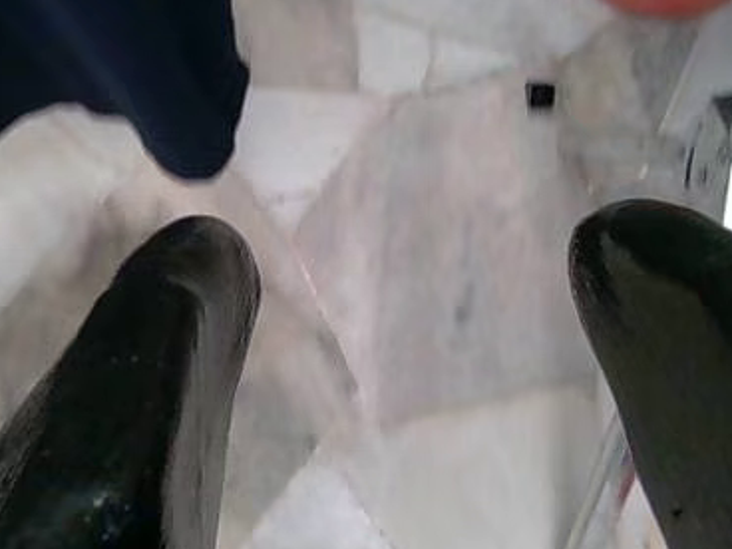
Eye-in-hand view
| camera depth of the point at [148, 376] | 0.061 meters |
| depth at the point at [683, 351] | 0.078 meters |
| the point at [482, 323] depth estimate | 0.736 meters |
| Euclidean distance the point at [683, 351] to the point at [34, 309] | 0.738 meters |
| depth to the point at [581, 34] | 0.851 meters |
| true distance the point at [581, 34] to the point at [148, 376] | 0.862 meters |
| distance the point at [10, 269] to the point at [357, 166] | 0.348 meters |
